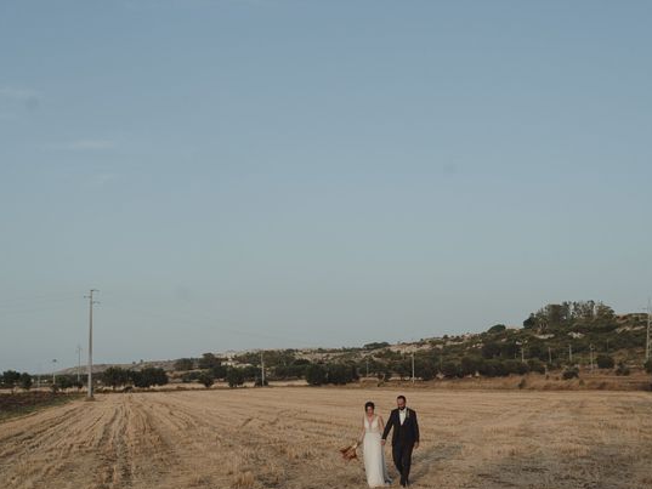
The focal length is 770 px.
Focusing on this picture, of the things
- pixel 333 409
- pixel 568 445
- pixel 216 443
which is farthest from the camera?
pixel 333 409

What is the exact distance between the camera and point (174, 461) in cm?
2235

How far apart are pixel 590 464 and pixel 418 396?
170 feet

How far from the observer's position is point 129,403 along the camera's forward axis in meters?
72.8

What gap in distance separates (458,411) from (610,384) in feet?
104

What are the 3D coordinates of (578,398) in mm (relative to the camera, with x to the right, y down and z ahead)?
(18393, 11245, 55533)

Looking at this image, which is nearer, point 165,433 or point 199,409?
point 165,433

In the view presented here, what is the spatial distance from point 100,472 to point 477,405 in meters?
34.4

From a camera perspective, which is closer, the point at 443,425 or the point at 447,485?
the point at 447,485

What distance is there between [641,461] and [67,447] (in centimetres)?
1942

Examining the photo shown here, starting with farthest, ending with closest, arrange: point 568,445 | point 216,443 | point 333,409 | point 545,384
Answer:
point 545,384
point 333,409
point 216,443
point 568,445

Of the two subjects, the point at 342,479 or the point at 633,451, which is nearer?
the point at 342,479

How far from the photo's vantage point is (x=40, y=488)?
17.6m

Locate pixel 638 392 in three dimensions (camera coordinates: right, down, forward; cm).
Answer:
(2462, 1171, 6006)

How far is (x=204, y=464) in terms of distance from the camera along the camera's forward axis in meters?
21.4

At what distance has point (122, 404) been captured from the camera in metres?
70.1

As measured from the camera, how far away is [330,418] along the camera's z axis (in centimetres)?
4093

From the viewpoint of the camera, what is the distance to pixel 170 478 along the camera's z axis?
61.5 ft

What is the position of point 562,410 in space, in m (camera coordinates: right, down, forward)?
(13.08, 9.20, 42.15)

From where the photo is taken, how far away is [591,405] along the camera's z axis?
149 ft

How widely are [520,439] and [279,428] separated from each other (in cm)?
1185

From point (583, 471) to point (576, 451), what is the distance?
394 centimetres

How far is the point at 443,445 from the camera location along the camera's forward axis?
24835 mm
